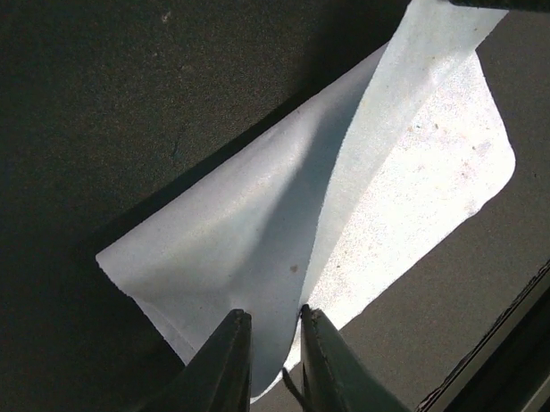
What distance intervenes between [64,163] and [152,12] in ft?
0.145

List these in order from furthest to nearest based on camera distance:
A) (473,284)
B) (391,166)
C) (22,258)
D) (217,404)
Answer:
1. (473,284)
2. (391,166)
3. (22,258)
4. (217,404)

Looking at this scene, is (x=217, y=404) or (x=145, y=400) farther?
(x=145, y=400)

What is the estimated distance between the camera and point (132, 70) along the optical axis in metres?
0.089

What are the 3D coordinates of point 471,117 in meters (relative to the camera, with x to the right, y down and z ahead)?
(0.072, -0.033, 0.127)

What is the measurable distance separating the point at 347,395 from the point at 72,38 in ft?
0.318

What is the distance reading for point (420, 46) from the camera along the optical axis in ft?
0.329

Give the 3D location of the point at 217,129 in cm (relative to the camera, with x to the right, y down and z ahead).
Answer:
(-1.6, -2.1, 9.8)

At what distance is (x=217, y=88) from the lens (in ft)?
0.317

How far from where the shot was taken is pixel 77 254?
88 mm

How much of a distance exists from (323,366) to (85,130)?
0.253ft

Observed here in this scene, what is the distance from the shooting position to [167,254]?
91 mm

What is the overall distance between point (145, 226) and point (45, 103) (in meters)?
0.038

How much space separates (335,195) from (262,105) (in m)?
0.035

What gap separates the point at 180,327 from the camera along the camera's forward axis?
0.097m

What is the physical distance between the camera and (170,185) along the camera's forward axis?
3.73 inches

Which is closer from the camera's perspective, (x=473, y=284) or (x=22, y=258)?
(x=22, y=258)

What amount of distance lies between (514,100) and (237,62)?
11.2 cm

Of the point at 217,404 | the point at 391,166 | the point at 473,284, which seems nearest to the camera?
the point at 217,404

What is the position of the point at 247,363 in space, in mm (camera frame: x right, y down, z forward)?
(-7, 38, 85)

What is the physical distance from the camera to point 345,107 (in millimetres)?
106

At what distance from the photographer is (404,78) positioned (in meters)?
0.103
